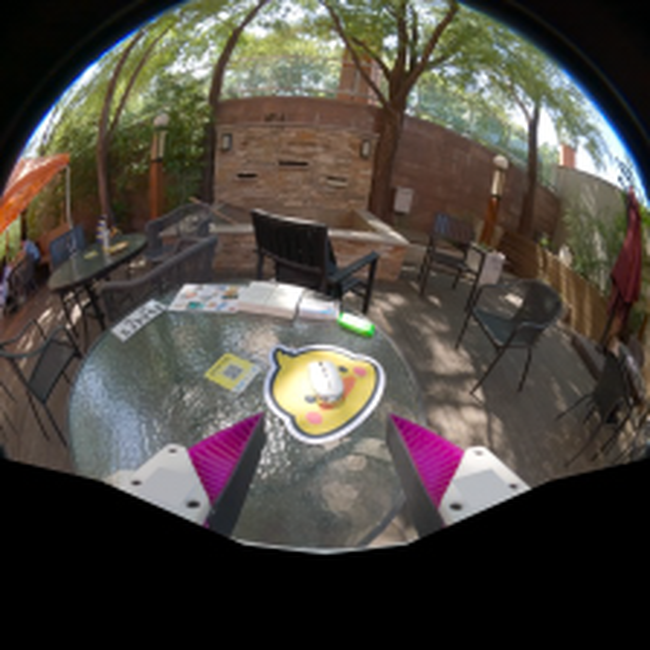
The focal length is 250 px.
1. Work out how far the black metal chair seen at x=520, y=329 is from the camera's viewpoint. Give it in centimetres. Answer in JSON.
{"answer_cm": 111.3}
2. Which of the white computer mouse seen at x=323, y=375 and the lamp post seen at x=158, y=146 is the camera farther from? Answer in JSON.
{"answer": "lamp post"}
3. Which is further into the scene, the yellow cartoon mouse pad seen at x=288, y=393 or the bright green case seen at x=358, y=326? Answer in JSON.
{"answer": "bright green case"}
